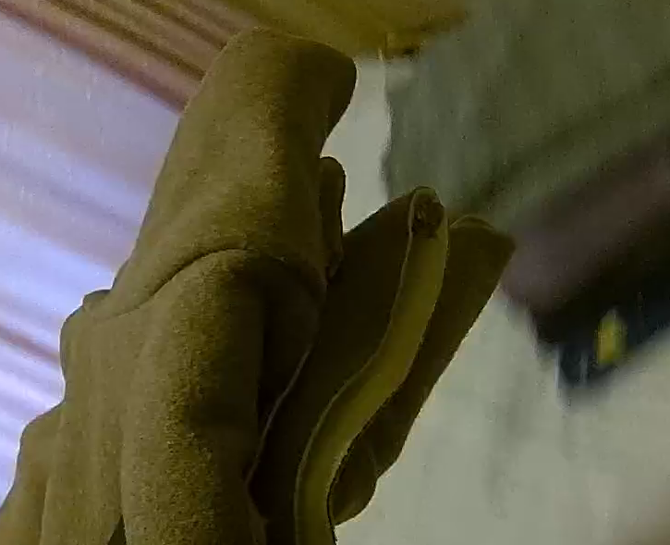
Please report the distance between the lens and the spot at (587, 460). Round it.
Close to 50 centimetres.

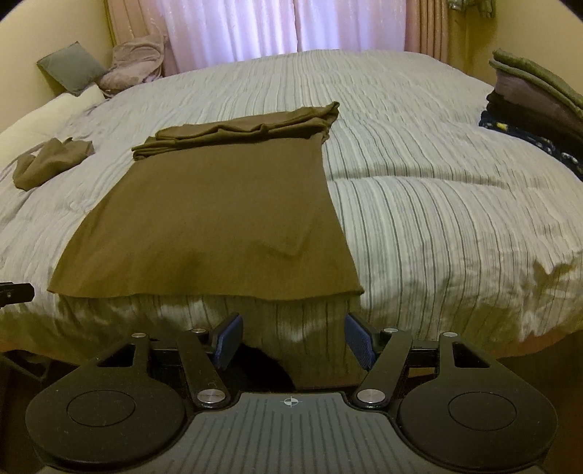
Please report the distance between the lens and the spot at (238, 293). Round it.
Close to 23 centimetres.

